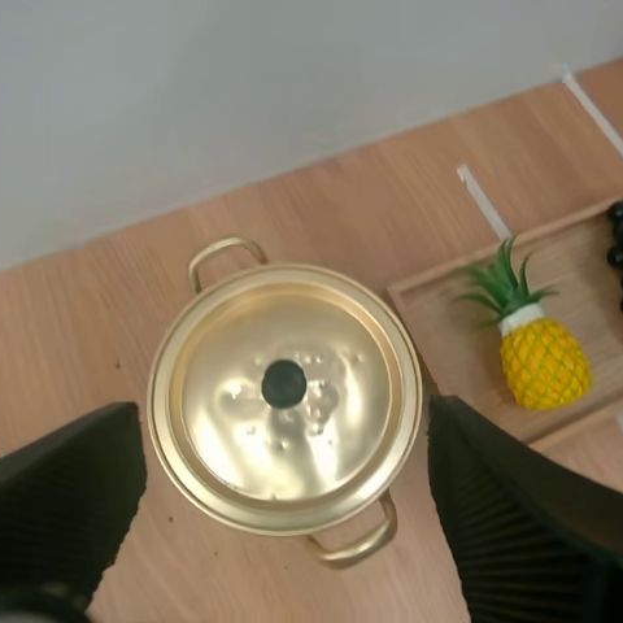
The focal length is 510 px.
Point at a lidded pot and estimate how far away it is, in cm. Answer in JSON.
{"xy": [284, 397], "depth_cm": 30.7}
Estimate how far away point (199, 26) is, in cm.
29.8
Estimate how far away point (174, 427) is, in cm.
31.1
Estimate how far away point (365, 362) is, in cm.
32.9
